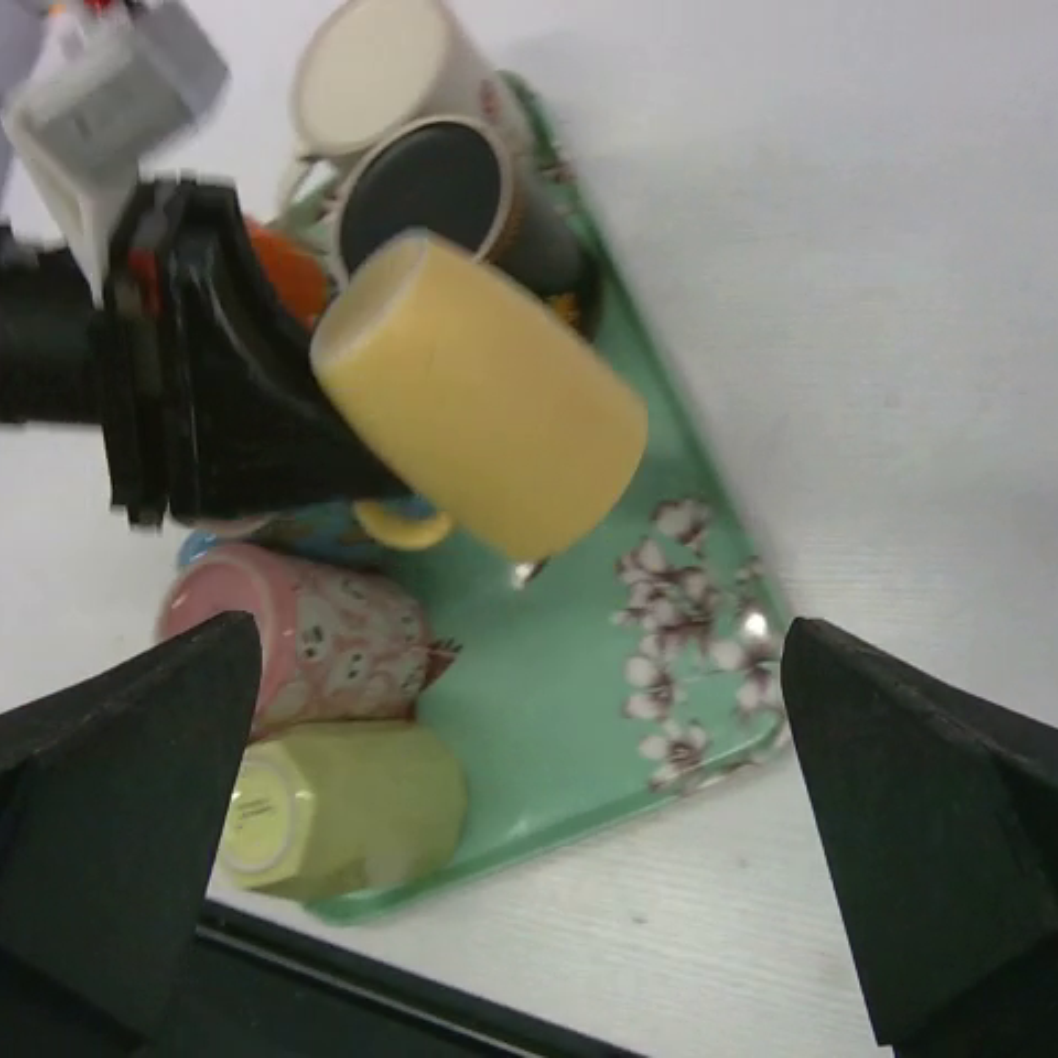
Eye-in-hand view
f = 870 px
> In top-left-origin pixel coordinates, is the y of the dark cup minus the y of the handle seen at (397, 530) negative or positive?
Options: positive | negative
negative
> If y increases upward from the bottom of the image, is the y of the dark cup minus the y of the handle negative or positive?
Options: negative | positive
positive
